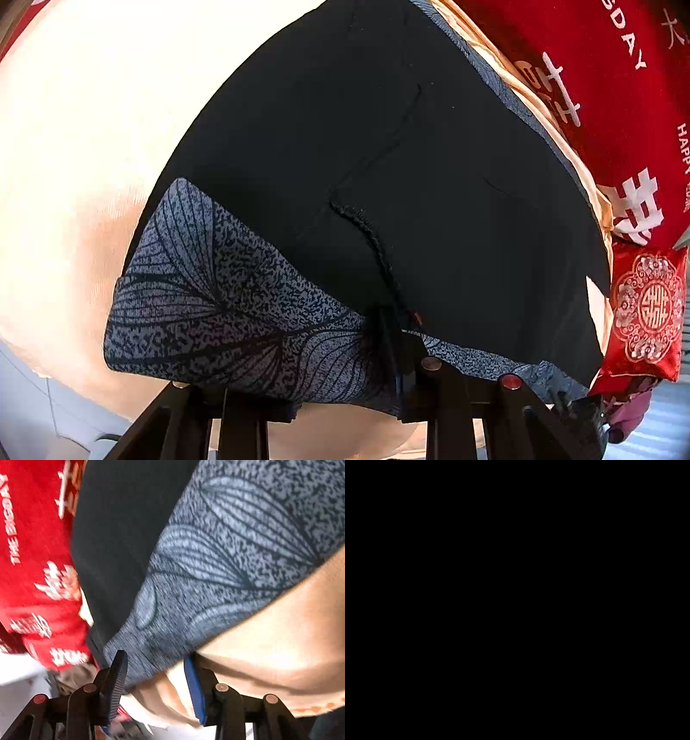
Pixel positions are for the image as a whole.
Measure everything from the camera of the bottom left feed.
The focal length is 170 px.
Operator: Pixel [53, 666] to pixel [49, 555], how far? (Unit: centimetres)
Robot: 123.6 centimetres
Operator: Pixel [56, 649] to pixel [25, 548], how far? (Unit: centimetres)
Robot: 85.0 centimetres
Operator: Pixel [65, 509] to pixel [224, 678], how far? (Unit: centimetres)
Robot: 48.1 centimetres
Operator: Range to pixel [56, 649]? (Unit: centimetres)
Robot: 96.5 centimetres
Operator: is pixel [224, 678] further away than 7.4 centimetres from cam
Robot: yes
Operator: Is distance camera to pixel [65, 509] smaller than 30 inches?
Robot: yes
